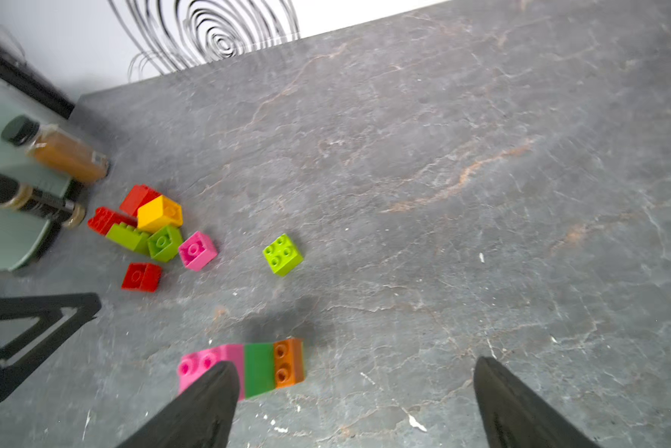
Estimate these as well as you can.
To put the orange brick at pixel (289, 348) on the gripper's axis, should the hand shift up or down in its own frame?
down
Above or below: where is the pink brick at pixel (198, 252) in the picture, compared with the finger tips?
above
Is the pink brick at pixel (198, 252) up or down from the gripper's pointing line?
down
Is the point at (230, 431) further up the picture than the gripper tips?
no
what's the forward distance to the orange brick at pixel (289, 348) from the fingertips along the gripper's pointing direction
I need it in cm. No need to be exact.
8
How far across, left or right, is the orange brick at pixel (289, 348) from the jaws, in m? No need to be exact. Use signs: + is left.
+0.06
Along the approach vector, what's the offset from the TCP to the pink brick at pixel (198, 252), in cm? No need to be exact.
20
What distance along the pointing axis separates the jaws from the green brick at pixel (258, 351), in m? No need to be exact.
0.07
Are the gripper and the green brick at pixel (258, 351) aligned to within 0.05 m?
no
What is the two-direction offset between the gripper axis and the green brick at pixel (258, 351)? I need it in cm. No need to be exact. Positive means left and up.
+7, -7
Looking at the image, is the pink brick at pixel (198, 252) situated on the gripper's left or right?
left
